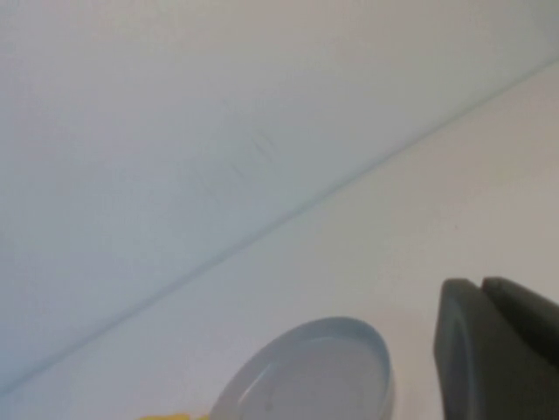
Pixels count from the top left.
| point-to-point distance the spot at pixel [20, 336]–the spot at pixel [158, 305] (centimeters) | 24.1 |
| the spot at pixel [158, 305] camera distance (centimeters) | 83.8 |
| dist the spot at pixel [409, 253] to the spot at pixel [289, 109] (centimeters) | 30.3 |
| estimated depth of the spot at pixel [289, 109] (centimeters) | 75.4 |
